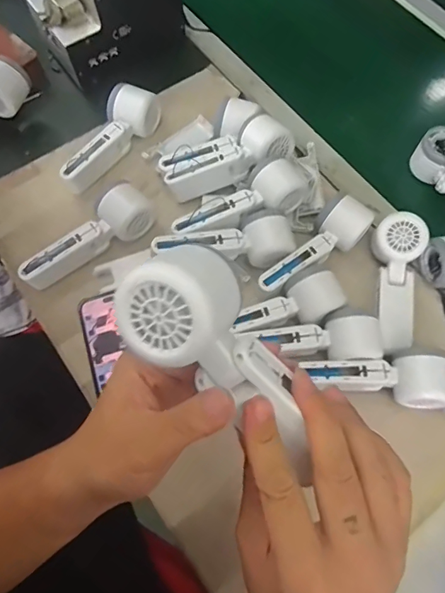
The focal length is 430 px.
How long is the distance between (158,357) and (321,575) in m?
0.13

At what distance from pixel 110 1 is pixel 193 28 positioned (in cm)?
14.2

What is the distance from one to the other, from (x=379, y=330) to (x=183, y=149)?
32.7 cm

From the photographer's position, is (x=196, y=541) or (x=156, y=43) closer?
(x=196, y=541)

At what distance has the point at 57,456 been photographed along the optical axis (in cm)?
27.8

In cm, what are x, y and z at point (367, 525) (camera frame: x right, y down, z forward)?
(7.2, 11.3, 21.3)

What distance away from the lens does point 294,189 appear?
0.50 m

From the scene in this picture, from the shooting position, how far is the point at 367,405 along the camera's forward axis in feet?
1.53

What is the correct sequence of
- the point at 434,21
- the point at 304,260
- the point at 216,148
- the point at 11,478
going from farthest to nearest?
the point at 434,21 → the point at 216,148 → the point at 304,260 → the point at 11,478

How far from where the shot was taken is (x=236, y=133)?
559 millimetres

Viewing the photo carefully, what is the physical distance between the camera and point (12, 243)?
55.1 cm

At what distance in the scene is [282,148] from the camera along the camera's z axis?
0.53 metres

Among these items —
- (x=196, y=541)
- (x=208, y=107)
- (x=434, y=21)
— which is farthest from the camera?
(x=434, y=21)

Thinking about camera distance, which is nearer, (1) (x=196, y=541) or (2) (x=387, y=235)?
(1) (x=196, y=541)

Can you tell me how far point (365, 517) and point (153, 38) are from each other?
65.6cm

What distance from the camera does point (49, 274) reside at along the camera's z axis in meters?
0.51

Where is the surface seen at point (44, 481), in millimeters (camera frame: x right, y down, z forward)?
(-110, 115, 274)

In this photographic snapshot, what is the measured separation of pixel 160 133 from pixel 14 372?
0.38 m

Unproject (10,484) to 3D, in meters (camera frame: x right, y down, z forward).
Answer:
(-0.139, 0.124, 0.292)

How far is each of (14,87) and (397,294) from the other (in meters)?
0.54

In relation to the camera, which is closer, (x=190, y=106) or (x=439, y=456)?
(x=439, y=456)

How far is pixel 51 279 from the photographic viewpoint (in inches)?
20.27

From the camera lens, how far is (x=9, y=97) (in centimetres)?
55.6
